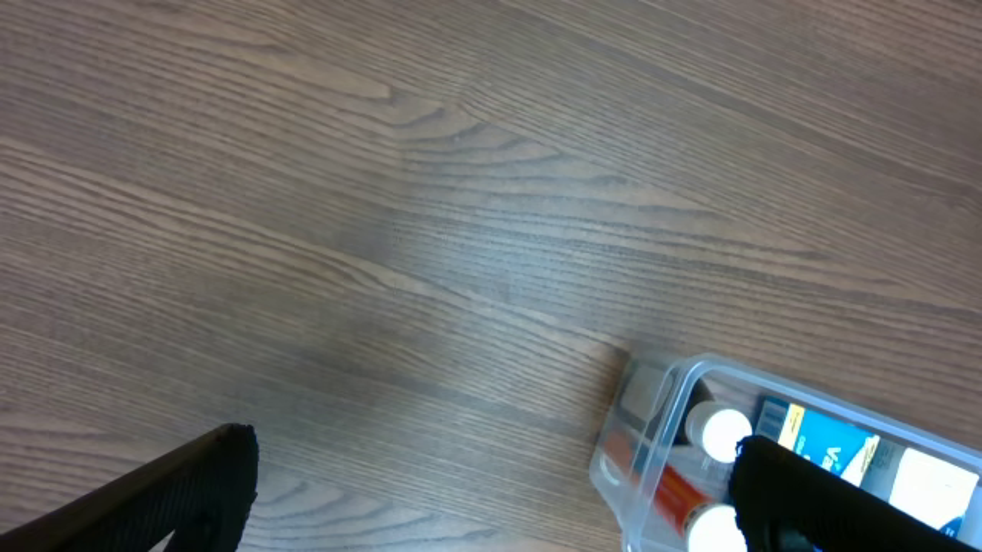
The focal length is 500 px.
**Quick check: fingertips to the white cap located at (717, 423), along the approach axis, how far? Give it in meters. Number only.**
0.138

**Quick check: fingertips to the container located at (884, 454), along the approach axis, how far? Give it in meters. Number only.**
0.207

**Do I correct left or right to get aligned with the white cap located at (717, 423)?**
right

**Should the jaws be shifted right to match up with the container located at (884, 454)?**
yes

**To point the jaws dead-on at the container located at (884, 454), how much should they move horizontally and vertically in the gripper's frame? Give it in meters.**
right: 0.298 and down: 0.214

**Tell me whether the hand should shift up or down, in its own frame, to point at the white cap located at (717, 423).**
down

